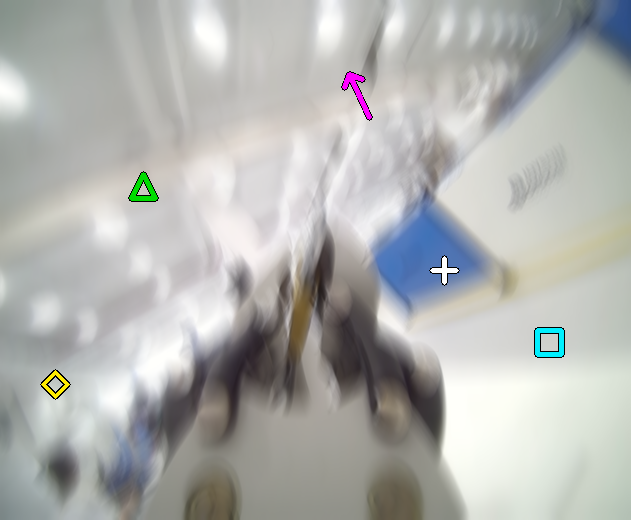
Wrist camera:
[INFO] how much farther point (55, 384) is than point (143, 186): 1.6 meters.
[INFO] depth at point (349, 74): 3.7 meters.
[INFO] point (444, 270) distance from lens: 2.6 meters.
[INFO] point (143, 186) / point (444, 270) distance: 3.3 meters.
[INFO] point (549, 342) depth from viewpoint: 1.2 meters.
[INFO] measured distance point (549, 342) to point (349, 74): 4.3 meters.
